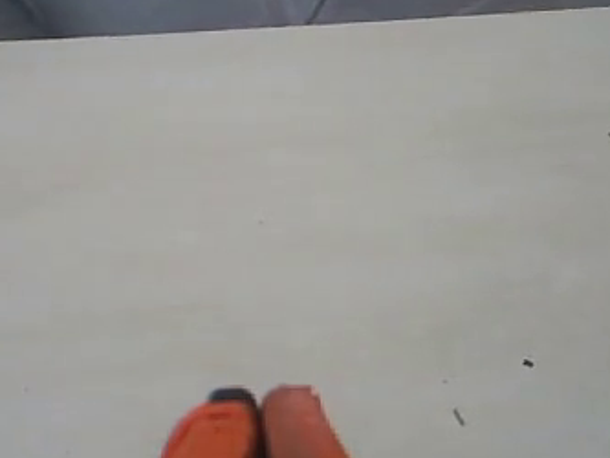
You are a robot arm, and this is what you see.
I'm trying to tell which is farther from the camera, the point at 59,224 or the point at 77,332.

point at 59,224

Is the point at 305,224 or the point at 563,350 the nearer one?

point at 563,350

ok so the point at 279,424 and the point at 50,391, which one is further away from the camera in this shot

point at 50,391

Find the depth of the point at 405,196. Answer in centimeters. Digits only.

48.9

